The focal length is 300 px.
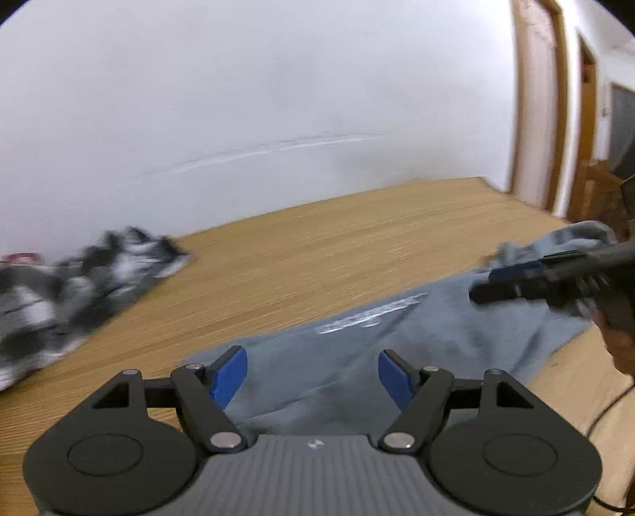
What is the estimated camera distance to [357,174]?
762 mm

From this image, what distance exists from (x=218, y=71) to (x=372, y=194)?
0.495 meters

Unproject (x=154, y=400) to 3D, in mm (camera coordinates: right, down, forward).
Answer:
(-52, 42, 84)

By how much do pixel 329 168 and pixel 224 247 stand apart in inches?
13.21

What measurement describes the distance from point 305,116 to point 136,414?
693 mm

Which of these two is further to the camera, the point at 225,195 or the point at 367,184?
the point at 367,184

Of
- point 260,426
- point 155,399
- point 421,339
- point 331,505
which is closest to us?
point 331,505

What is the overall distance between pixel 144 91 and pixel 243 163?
28.0cm

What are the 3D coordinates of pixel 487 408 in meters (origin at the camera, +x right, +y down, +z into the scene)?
(0.049, 0.037, 0.066)

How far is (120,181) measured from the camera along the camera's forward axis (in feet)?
1.687

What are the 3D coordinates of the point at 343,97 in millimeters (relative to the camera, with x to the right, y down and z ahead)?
(78, -430, 635)

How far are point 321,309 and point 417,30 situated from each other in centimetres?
81.6

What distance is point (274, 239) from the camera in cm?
58.8

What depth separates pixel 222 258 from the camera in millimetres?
540

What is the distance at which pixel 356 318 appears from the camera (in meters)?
0.373

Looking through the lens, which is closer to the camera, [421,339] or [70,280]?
[421,339]

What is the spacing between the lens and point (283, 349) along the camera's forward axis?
0.338 meters

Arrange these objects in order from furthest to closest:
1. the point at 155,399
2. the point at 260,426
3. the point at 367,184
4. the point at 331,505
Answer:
the point at 367,184, the point at 260,426, the point at 155,399, the point at 331,505

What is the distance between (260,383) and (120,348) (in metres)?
0.227

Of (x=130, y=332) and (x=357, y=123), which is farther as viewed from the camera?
(x=357, y=123)

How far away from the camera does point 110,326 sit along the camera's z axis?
39.9cm

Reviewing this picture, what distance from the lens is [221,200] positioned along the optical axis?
2.103 feet

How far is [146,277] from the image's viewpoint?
0.485 m
